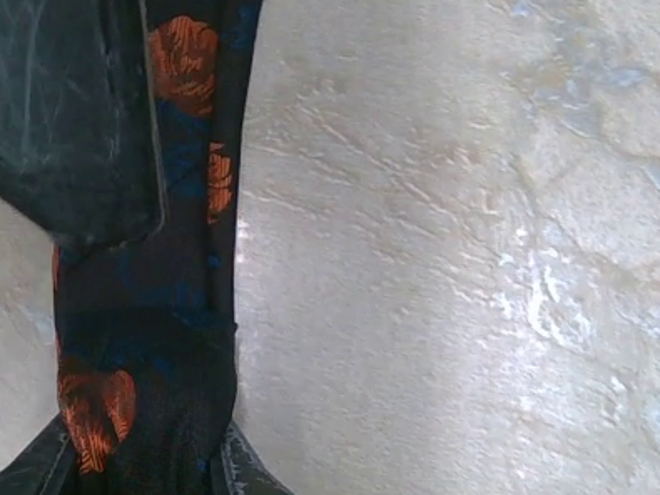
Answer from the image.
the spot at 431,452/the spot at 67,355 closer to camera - the spot at 67,355
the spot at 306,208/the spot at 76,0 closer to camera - the spot at 76,0
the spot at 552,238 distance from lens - 17 cm
